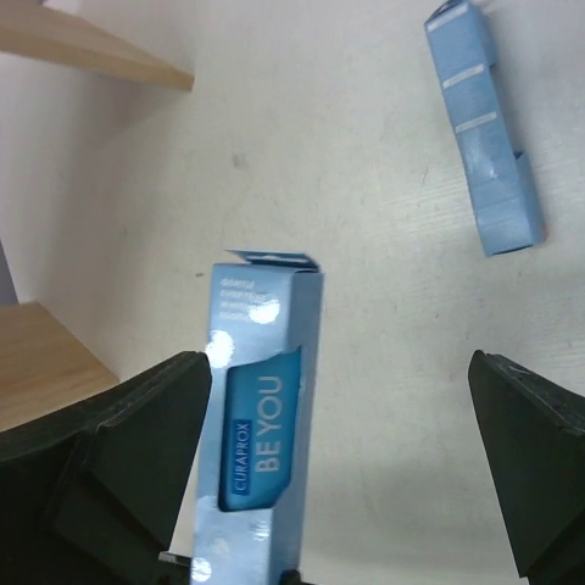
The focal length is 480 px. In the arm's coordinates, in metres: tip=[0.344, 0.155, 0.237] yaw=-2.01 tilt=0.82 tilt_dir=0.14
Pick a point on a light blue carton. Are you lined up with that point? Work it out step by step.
Light blue carton: at (266, 299)
Where the gripper would land if lowered vertically: (498, 261)
Offset right in the picture ≈ -0.045 m
Offset up in the picture ≈ 0.006 m (measured parallel to the ground, though from here the point appears below the landing spot)
Picture right, in the arm's axes = (cos(yaw), sin(yaw)) = (cos(-2.01), sin(-2.01)) = (-0.425, -0.905)
Picture up, in the arm's axes = (-sin(yaw), cos(yaw)) = (0.905, -0.425)
Move = offset right × picture right + offset up × picture up = -0.045 × (-0.425, -0.905) + 0.006 × (0.905, -0.425) = (0.025, 0.038) m
Goal = tip + move = (0.344, 0.155) + (0.025, 0.038) = (0.369, 0.193) m
Distance to move = √(0.025² + 0.038²) = 0.045 m
Lined up (within 0.02 m)? 0.045 ≥ 0.02, so no
